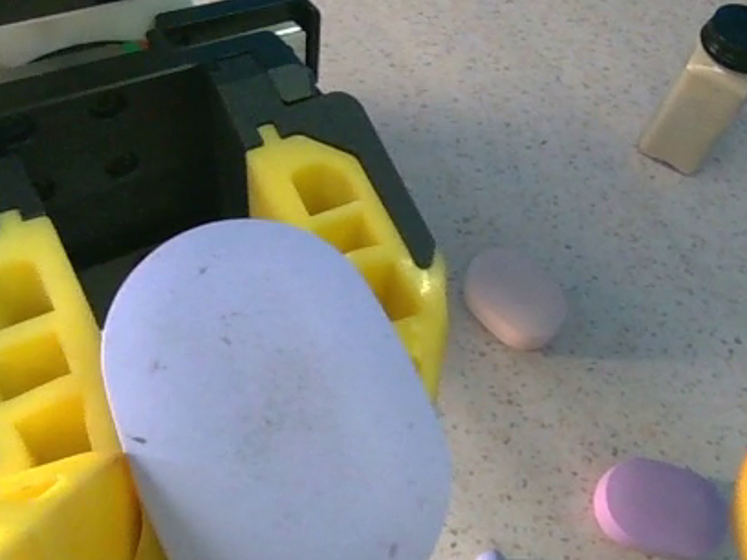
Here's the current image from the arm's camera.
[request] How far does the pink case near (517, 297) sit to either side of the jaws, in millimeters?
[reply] right: 46 mm
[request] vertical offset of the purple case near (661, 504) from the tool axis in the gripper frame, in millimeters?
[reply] down: 190 mm
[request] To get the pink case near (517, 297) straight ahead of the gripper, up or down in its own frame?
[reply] down
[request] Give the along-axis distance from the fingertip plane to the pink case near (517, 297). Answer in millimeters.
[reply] 256 mm
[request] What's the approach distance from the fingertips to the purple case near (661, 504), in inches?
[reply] 6.7 in
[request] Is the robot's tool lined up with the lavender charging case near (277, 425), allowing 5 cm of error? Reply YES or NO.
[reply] YES
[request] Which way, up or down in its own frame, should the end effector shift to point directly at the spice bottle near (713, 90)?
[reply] down
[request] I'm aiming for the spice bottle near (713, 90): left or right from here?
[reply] right
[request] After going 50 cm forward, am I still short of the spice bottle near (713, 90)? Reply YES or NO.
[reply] NO
